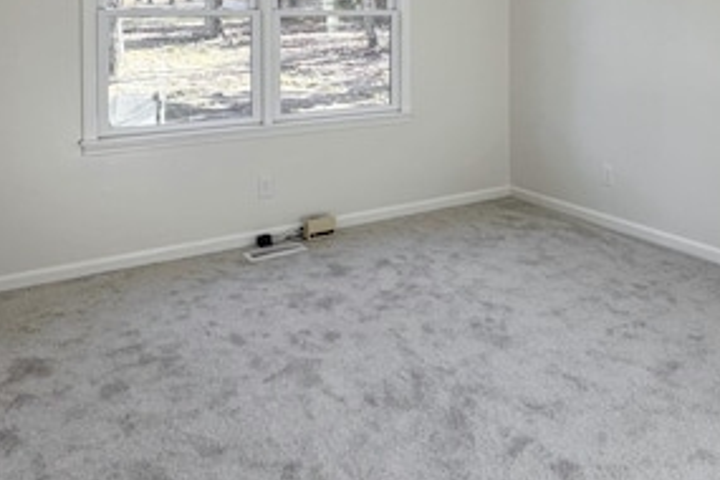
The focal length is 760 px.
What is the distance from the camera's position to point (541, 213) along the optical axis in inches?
210

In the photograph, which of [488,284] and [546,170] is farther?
[546,170]

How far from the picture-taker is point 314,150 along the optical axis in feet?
16.0

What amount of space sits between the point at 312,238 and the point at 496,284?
4.31ft

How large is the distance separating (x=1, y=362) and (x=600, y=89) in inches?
147

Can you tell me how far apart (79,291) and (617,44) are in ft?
11.4

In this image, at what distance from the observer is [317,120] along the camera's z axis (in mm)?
4855

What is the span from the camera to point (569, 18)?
4957 millimetres

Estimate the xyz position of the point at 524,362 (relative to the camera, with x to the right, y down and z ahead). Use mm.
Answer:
(666, 477, 3125)

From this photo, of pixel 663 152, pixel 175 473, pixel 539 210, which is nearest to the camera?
pixel 175 473

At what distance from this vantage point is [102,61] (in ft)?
13.4

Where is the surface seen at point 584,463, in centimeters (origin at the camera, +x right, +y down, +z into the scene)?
(70, 68, 244)

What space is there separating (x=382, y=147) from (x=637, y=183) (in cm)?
167

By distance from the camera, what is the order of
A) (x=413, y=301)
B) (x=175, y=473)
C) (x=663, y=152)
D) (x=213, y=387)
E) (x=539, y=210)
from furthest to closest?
(x=539, y=210)
(x=663, y=152)
(x=413, y=301)
(x=213, y=387)
(x=175, y=473)

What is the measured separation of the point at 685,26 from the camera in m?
4.19

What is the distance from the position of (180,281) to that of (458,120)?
2394 mm

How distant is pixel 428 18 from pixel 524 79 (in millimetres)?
877

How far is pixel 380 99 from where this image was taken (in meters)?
5.19

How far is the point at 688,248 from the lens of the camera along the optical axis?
442cm

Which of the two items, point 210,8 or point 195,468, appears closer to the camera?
point 195,468

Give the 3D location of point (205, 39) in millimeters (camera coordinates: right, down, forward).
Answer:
(-916, -1209, 4432)

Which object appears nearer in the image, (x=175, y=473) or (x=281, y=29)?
(x=175, y=473)

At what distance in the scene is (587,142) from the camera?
5014 millimetres
